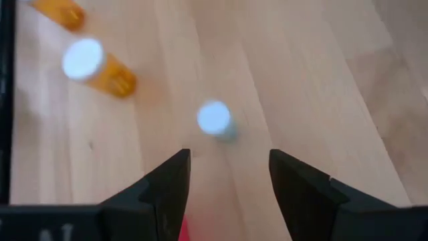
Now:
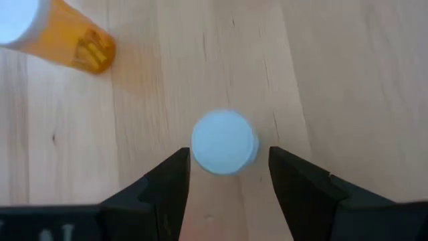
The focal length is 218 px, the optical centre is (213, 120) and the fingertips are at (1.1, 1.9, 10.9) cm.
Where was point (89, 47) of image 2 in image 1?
[118, 78]
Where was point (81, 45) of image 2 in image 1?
[112, 77]
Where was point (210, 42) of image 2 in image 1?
[200, 69]
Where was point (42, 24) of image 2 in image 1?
[100, 66]
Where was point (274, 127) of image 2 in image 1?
[245, 118]
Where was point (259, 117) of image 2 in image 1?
[235, 112]
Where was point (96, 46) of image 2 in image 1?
[123, 78]
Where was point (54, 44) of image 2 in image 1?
[103, 78]
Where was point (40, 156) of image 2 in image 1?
[80, 160]
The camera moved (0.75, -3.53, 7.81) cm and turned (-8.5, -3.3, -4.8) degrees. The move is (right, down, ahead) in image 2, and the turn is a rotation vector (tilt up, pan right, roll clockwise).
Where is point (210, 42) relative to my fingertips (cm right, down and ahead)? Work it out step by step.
Same point in image 1: (200, 69)
Lens distortion: small
Without the rotation = (200, 69) rotated by (8.5, 3.3, 4.8) degrees = (218, 33)
Shift in y = 33 - 42 = -9 px, too small to triangulate
Depth ≈ 16.0 cm
Right of the camera = (x - centre x) * depth / focal length = (210 - 213) * 16.0 / 218 = -0.2 cm
Down from the camera = (y - centre y) * depth / focal length = (42 - 120) * 16.0 / 218 = -5.7 cm
From the fingertips = (right, down, depth) - fingertips = (-0.2, -5.7, 16.0) - (1.1, 1.9, 10.9) = (-1.3, -7.6, 5.1) cm
Between the fingers? no
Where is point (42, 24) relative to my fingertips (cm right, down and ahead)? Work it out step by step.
Same point in image 1: (100, 66)
Lens distortion: small
Without the rotation = (100, 66) rotated by (8.5, 3.3, 4.8) degrees = (116, 23)
Shift in x = 116 - 42 = 74 px
Pixels from centre = 116 - 213 = -97 px
Depth = (focal length * move right - pixels from centre * move ahead) / shift = (218 * 0.75 - (-97) * 7.81) / 74 = (163.5 - (-757.57)) / 74 = 921.07 / 74 = 12.4 cm
Right of the camera = (x - centre x) * depth / focal length = (42 - 213) * 12.4 / 218 = -9.7 cm
Down from the camera = (y - centre y) * depth / focal length = (24 - 120) * 12.4 / 218 = -5.5 cm
From the fingertips = (right, down, depth) - fingertips = (-9.7, -5.5, 12.4) - (1.1, 1.9, 10.9) = (-10.8, -7.4, 1.5) cm
Between the fingers? no
